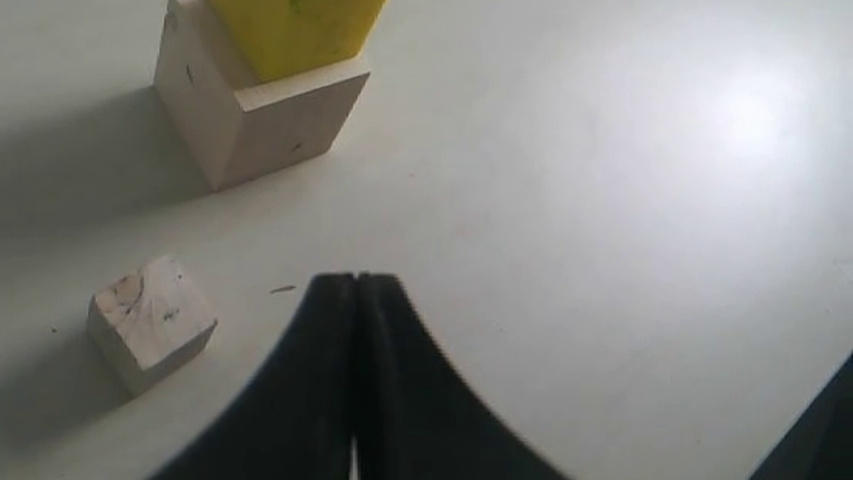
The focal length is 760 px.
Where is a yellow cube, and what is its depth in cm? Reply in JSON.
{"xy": [298, 16], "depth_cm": 33.4}
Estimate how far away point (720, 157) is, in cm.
57.1
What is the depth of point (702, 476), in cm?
41.5
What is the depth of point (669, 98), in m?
0.593
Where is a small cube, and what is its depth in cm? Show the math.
Location: (152, 321)
Opposite edges: (102, 354), (198, 290)
Size in the image = sqrt((198 - 102)^2 + (354 - 290)^2) = 115 px
True size ≈ 5.1 cm
Distance = focal length * true size / size in the image = 760 * 5.1 / 115 = 33.7 cm
